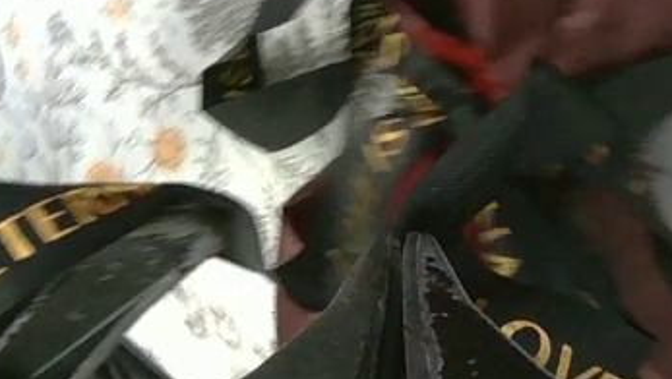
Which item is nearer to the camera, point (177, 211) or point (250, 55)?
point (177, 211)

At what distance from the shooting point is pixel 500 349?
0.302ft

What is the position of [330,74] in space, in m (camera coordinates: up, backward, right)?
(0.039, -0.284, -0.001)

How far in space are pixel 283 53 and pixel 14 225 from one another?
5.58 inches

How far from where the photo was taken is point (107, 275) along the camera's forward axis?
0.677ft

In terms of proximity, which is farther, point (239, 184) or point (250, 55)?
point (239, 184)

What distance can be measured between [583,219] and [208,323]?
222 millimetres

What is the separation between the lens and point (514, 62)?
0.176 meters

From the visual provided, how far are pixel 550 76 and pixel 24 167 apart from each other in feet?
1.129

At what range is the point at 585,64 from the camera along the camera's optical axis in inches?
7.00

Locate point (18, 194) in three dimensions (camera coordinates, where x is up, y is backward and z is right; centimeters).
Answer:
(-0.1, -20.4, -7.4)

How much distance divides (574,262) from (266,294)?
185 mm

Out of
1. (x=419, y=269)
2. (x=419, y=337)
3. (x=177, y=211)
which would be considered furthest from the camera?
(x=177, y=211)

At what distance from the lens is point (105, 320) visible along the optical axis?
21.4 cm

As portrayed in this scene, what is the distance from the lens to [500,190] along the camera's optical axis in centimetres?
17.2

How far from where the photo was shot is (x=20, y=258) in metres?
0.190

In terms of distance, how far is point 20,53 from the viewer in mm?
433

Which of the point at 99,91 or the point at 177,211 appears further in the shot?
the point at 99,91

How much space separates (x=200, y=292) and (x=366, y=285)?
262 mm

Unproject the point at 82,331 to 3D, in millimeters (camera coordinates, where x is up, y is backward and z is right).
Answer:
(-35, -214, -62)

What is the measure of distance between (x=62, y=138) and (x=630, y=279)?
0.312 meters

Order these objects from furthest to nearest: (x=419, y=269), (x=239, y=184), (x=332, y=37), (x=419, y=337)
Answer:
(x=239, y=184) > (x=332, y=37) > (x=419, y=269) > (x=419, y=337)

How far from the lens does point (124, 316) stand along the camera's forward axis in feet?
0.706
